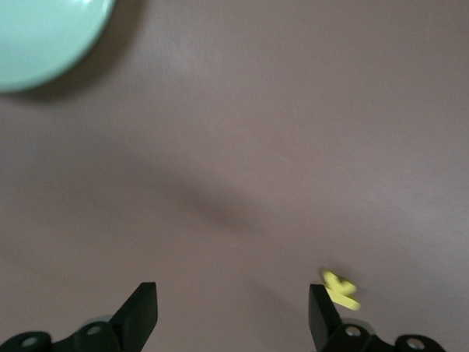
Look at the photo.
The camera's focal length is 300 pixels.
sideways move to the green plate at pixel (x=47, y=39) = left 0.147 meters
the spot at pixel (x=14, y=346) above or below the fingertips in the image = below
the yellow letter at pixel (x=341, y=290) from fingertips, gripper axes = right 0.083 meters, down 0.026 meters, forward 0.079 meters
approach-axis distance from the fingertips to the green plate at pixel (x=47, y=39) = 0.081 meters
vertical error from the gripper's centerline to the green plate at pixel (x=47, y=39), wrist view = up 0.172 meters
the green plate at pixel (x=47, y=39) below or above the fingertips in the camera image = above
